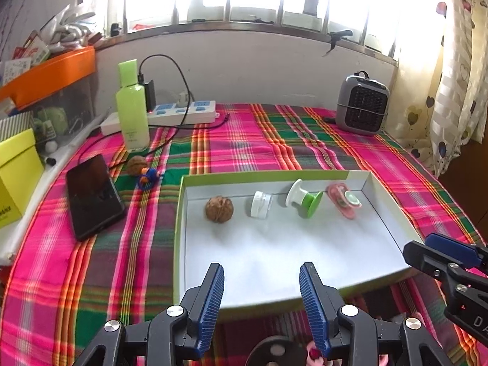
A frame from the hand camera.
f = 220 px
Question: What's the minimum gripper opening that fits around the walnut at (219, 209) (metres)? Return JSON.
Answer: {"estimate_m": 0.029}

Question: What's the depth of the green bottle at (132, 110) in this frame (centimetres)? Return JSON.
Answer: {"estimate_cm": 26.7}

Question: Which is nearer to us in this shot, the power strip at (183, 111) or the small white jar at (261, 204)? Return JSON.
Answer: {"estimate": "small white jar"}

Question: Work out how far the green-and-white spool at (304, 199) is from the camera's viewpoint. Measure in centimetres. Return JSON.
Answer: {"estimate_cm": 23.3}

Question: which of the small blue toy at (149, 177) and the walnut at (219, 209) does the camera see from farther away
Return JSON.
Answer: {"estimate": "small blue toy"}

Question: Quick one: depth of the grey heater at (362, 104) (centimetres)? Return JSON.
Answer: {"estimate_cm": 39.5}

